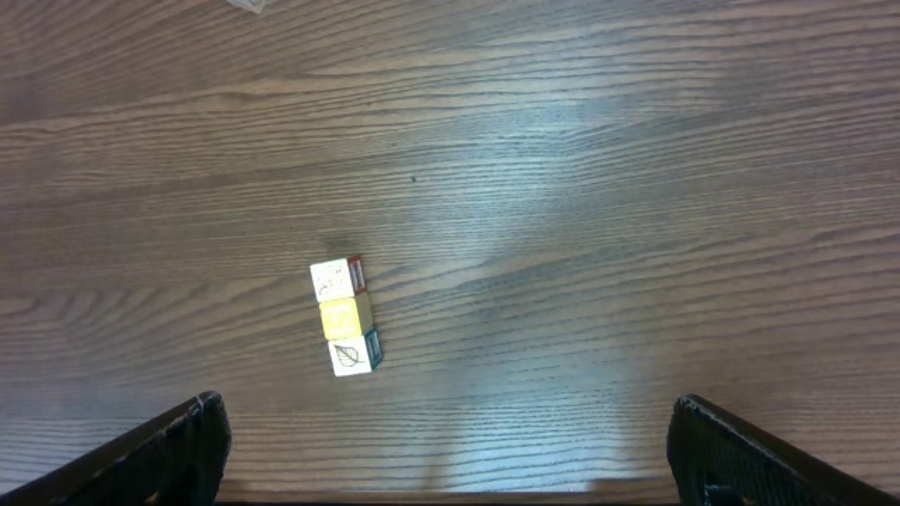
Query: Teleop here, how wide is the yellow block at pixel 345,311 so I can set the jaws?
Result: It measures about 38 millimetres.
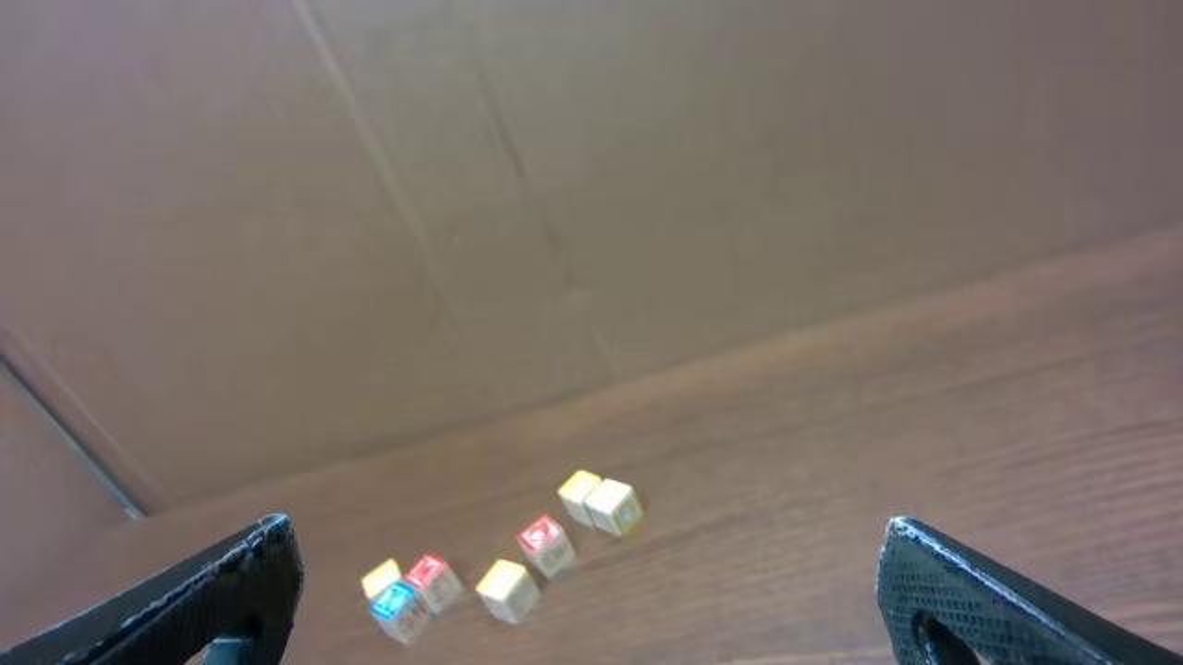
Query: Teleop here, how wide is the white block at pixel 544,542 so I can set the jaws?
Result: It measures about 34 millimetres.
